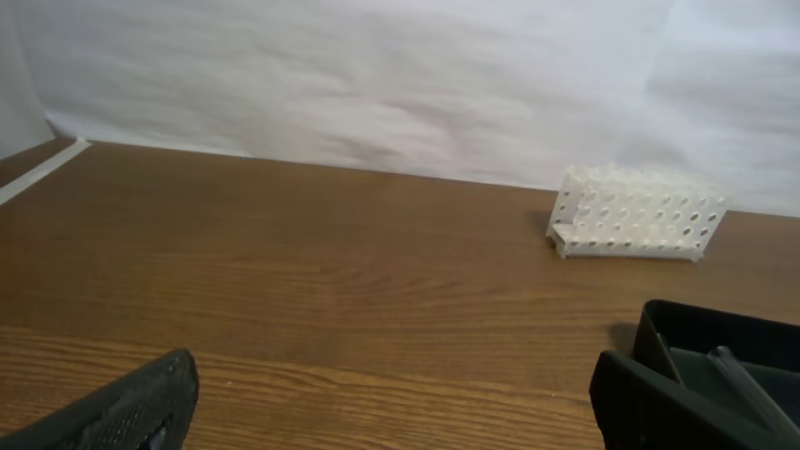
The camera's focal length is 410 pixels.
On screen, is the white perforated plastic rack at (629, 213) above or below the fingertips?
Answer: above
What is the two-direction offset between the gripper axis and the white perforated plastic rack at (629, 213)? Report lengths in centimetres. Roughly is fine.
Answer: right: 25 cm, down: 11 cm
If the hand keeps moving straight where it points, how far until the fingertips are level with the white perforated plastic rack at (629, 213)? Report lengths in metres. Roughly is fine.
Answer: approx. 0.34 m
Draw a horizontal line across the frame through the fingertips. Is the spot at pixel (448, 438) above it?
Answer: no
